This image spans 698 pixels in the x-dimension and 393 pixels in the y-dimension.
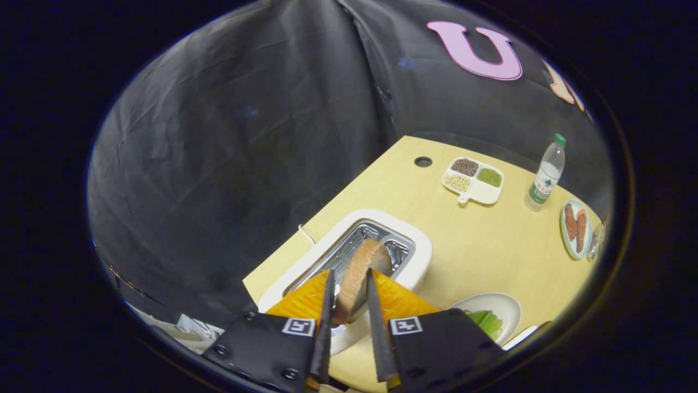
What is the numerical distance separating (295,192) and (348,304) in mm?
607

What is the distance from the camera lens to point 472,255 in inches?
10.96

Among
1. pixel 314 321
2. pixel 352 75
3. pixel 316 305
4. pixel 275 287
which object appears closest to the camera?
pixel 314 321

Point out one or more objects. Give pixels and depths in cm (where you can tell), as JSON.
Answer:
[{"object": "toaster", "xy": [419, 248], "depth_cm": 15.4}, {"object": "bottle", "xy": [545, 174]}, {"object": "leafy greens", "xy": [485, 322]}, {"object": "wooden table", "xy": [491, 245], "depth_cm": 27.5}, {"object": "white plate", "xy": [504, 305]}, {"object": "divided dish", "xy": [473, 183], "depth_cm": 37.2}]

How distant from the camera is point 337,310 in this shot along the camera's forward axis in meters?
0.107

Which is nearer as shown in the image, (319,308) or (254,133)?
(319,308)

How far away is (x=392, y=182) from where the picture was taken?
47.5cm

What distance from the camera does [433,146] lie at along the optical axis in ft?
1.806

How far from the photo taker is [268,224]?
2.079ft

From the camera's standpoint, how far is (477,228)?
0.312 meters

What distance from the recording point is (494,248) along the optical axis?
0.883 feet

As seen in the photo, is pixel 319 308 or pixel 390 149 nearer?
pixel 319 308

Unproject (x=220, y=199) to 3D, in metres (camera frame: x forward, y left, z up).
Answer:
(0.469, 0.441, 0.016)

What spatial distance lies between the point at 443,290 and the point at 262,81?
2.555 ft

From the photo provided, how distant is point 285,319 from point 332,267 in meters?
0.115

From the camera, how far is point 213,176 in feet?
1.387

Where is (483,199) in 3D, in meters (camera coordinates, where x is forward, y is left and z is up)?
(0.336, -0.299, 0.011)

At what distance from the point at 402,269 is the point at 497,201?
36.6 centimetres
